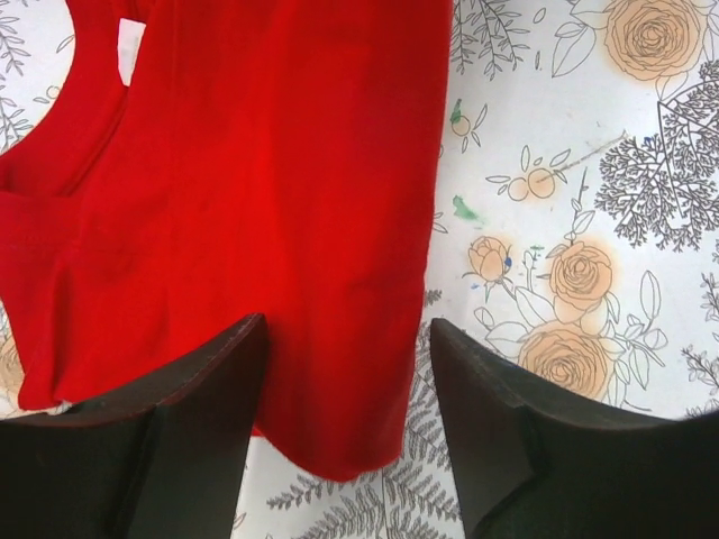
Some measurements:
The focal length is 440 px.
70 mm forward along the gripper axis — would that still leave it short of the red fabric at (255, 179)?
No.
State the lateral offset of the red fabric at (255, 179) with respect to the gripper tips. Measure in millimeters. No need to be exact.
Left 36 mm.
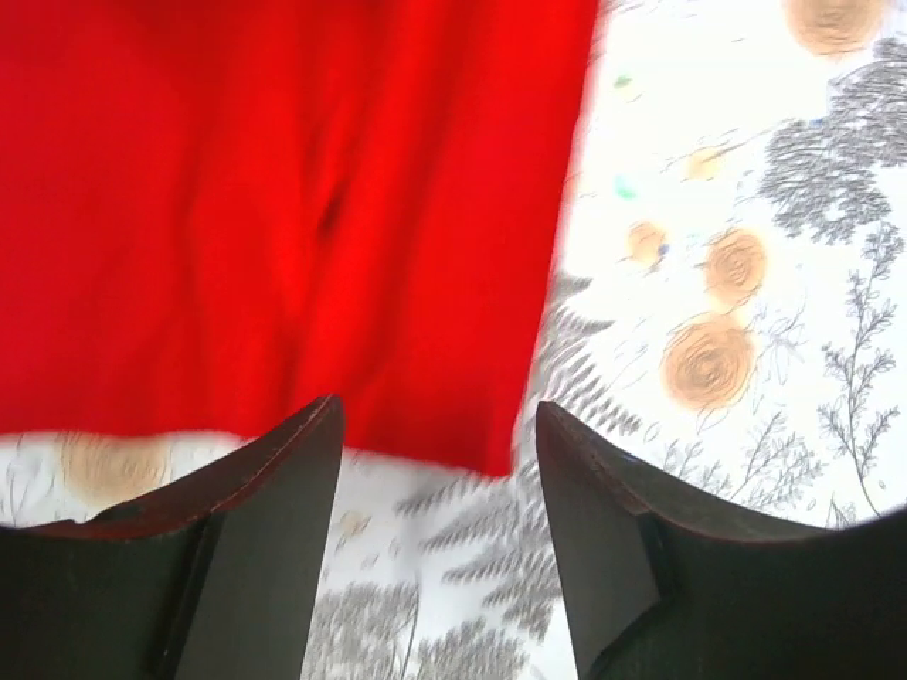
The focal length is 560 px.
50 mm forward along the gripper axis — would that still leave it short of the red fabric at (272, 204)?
Yes.
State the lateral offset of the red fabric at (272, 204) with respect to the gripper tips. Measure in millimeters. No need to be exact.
Left 60 mm.
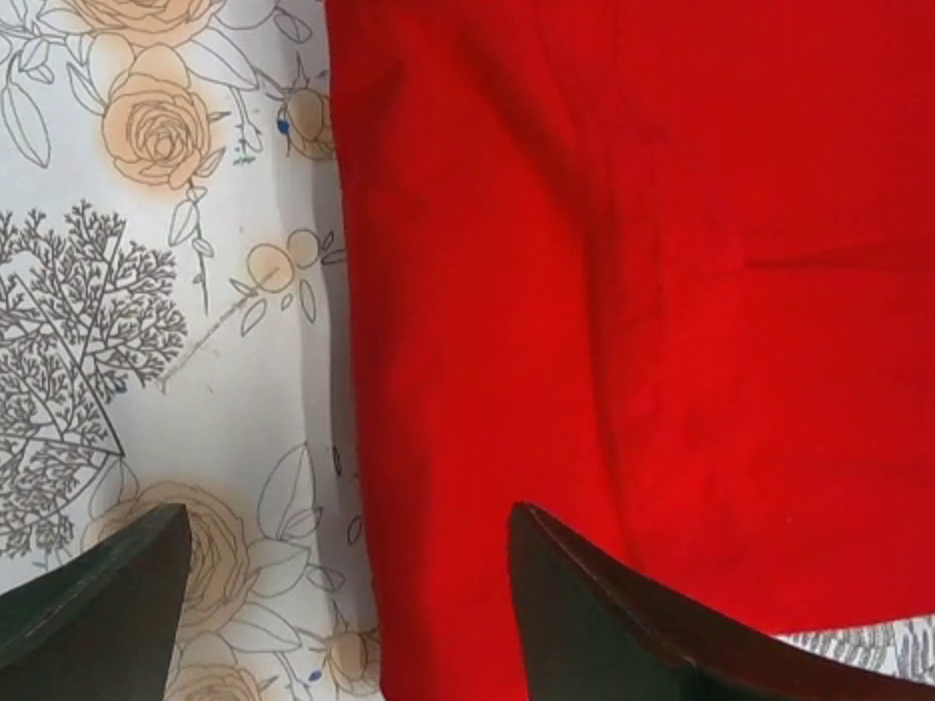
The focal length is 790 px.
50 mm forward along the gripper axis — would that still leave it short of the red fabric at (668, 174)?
Yes.
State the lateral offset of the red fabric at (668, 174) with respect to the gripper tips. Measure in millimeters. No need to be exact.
Right 88 mm.
